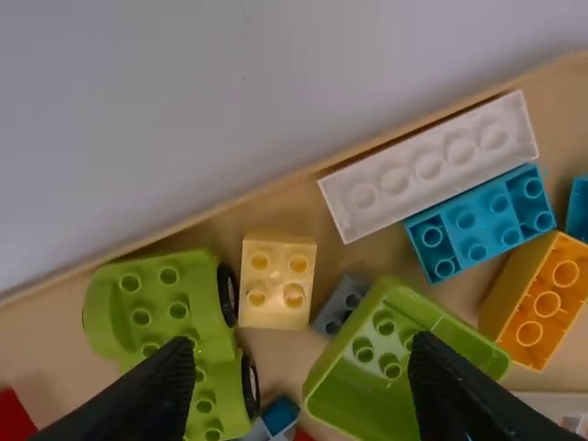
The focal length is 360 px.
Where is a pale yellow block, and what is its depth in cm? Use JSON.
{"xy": [278, 262], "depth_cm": 15.9}
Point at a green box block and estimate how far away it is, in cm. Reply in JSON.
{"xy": [356, 390], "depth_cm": 15.8}
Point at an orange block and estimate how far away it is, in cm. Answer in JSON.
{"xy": [536, 299], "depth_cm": 16.6}
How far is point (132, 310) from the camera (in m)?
0.150
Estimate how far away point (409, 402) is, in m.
0.161
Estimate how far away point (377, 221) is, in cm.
16.2
